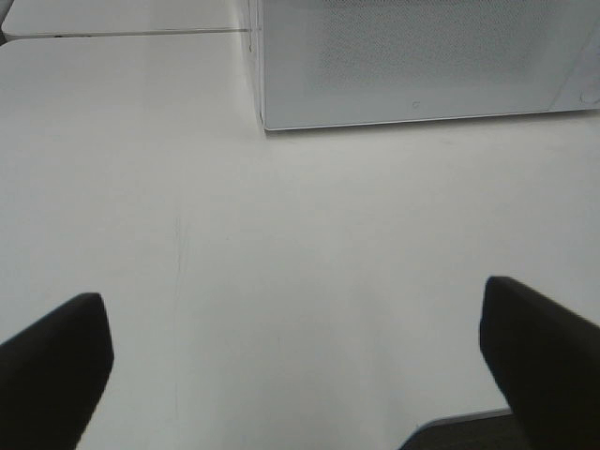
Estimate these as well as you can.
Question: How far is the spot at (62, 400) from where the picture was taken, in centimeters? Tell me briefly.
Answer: The estimated depth of the spot at (62, 400) from the camera is 9.8 centimeters.

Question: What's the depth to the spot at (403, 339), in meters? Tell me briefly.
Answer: From the viewpoint of this photo, the spot at (403, 339) is 0.389 meters away.

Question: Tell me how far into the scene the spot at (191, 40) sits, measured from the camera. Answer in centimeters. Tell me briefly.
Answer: The distance between the lens and the spot at (191, 40) is 68.7 centimeters.

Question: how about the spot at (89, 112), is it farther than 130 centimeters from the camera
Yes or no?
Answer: no

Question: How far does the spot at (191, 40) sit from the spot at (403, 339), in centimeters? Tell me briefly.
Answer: distance from the spot at (403, 339) to the spot at (191, 40) is roughly 52.5 centimeters

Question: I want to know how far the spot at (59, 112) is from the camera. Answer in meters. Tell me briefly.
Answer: Along the camera's viewing axis, the spot at (59, 112) is 0.569 meters out.

